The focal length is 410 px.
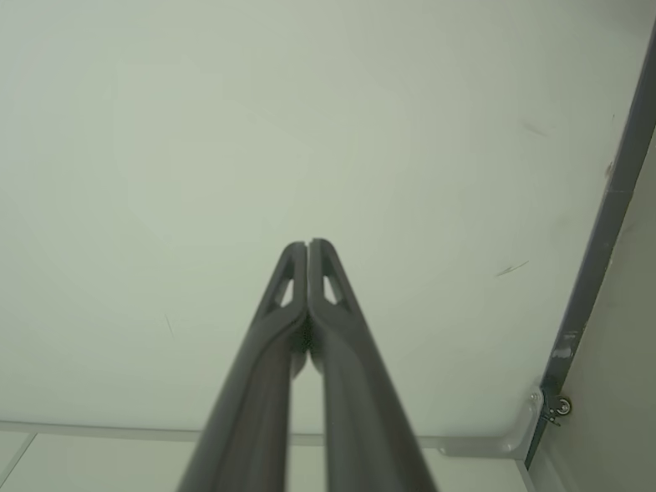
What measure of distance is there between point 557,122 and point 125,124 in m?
0.690

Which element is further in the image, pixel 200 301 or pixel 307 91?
pixel 200 301

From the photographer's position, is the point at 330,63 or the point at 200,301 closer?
the point at 330,63

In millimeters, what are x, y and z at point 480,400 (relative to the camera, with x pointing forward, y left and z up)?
(993, -349, -356)

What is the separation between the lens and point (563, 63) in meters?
0.637

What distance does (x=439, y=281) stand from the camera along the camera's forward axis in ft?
2.717

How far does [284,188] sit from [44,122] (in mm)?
411

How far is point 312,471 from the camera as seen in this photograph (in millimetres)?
915

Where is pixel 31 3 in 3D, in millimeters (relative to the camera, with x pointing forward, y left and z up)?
(542, 429, 353)

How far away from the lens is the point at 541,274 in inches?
32.57

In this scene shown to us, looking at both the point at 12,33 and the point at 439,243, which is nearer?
the point at 12,33

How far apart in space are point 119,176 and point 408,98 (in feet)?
1.633

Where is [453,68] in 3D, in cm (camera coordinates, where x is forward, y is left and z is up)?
(63.1, -18.6, 26.6)

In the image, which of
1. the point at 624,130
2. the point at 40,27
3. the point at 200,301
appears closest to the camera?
the point at 40,27

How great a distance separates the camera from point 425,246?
30.99 inches

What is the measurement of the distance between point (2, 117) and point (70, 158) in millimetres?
121

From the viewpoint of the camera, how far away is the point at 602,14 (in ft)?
1.986

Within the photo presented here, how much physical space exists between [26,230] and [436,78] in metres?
0.768

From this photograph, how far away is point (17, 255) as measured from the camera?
74.4 cm

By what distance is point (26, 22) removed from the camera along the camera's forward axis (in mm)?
553

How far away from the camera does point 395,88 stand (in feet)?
2.105

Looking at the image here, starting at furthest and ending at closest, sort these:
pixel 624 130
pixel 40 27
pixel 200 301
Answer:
pixel 200 301 > pixel 624 130 > pixel 40 27

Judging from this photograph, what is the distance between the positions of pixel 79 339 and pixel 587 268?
3.406 feet
